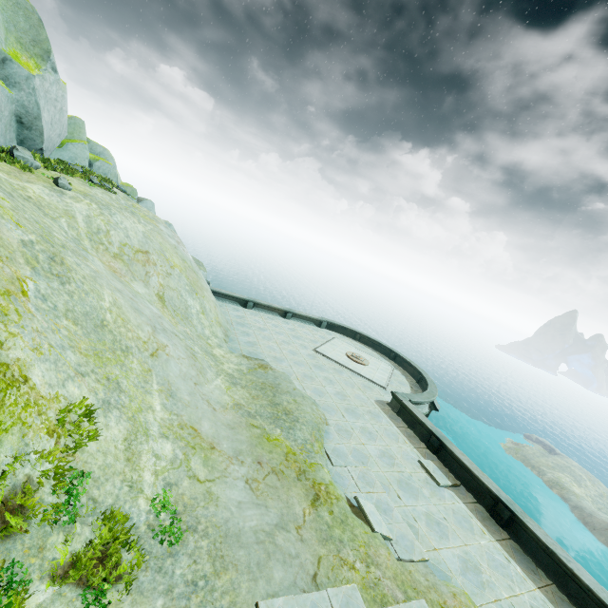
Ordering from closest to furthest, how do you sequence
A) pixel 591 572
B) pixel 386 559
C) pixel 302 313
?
pixel 386 559 → pixel 302 313 → pixel 591 572

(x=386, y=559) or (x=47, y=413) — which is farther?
(x=386, y=559)

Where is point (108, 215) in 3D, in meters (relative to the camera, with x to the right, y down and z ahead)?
(-8.83, -4.02, 13.74)

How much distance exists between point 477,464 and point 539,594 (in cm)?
3895

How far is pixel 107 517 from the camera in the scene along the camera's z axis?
5.88 m

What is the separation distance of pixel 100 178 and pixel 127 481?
1749 centimetres

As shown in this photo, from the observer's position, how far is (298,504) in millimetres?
8445

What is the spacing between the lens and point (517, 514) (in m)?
11.4

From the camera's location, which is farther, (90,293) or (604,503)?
(604,503)

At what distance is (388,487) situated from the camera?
11406 millimetres

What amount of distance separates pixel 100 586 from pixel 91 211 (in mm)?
13058

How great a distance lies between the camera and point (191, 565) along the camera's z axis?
6031mm

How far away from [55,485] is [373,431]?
12566mm

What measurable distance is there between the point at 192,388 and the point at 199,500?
3979 millimetres

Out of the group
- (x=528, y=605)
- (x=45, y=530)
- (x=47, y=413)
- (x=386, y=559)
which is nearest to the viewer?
(x=45, y=530)

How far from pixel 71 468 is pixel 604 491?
6313 cm

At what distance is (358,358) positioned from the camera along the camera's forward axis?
924 inches

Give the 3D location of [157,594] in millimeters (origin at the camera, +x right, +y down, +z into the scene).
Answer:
(-2606, 5154, 5398)

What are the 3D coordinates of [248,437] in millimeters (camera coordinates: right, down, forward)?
(-1858, 4463, 10164)

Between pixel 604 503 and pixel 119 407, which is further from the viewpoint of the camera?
pixel 604 503

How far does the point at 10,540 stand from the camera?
15.8 feet

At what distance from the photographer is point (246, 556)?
261 inches

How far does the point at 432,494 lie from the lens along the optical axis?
12047mm
